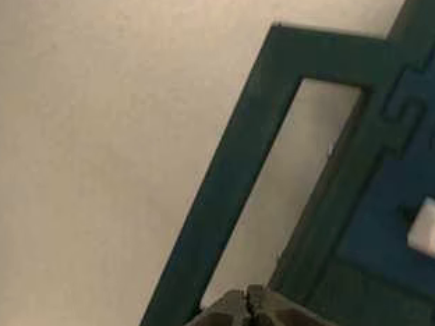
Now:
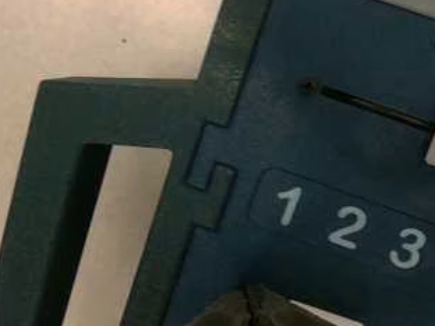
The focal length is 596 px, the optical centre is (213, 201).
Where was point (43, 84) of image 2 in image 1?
[272, 28]
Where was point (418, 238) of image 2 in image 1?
out of view
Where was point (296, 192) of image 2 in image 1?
out of view
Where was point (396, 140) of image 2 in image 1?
out of view
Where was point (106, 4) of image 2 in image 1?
out of view
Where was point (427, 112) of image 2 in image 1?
out of view
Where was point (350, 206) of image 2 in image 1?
out of view
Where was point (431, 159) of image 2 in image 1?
out of view
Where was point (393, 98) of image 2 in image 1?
out of view
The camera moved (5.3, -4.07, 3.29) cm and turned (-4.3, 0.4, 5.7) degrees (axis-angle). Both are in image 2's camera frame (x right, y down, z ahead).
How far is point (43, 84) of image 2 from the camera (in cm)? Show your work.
In image 1: (272, 28)
Lens distortion: small
Corrected for the turn = (272, 28) rotated by (4.3, -0.4, -5.7) degrees = (249, -26)
Shift in x = 249 - 43 = 206 px
Pixels from centre = 249 - 213 = 36 px
Depth = (focal length * move right - pixels from centre * move ahead) / shift = (596 * 5.3 - 36 * 3.29) / 206 = (3158.8 - 118.44) / 206 = 3040.36 / 206 = 14.8 cm
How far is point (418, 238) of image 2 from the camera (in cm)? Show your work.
In image 1: out of view, so can't triangulate
Depth ≈ 13.9 cm
